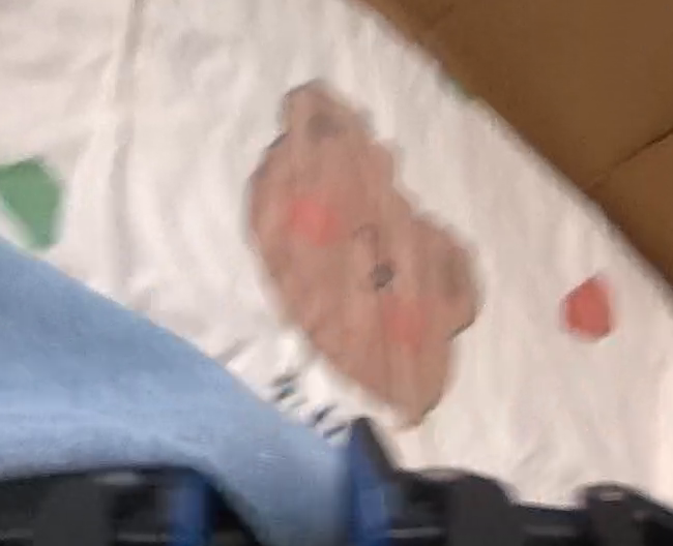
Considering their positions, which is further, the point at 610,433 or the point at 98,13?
the point at 610,433

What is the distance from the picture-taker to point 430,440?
469 mm

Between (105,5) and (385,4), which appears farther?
(385,4)

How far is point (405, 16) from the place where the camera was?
70.2 centimetres

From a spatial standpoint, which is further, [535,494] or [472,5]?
[472,5]

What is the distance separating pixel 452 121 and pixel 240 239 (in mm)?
257

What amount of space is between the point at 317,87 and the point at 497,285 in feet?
0.641

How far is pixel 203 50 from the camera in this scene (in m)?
0.481

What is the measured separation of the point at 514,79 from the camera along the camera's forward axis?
0.707 m

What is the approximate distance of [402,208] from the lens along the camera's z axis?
21.24 inches

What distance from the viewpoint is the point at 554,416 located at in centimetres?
55.1

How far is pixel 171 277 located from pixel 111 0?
0.599ft

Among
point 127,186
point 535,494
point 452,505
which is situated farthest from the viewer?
point 535,494

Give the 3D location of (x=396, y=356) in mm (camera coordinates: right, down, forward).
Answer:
(37, 51, 479)

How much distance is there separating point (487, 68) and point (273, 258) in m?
0.366

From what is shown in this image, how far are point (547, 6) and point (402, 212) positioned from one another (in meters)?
0.267

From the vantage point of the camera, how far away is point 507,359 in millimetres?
544

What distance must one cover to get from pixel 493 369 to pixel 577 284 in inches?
6.07

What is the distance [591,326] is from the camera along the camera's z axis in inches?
24.70

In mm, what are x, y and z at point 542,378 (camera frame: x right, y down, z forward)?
(152, 78, 559)

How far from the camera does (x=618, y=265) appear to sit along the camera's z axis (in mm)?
685

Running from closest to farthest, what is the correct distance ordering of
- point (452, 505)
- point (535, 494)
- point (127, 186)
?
point (452, 505) < point (127, 186) < point (535, 494)

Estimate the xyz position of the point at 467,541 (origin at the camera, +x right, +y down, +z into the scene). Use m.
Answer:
(0.016, 0.031, 0.086)
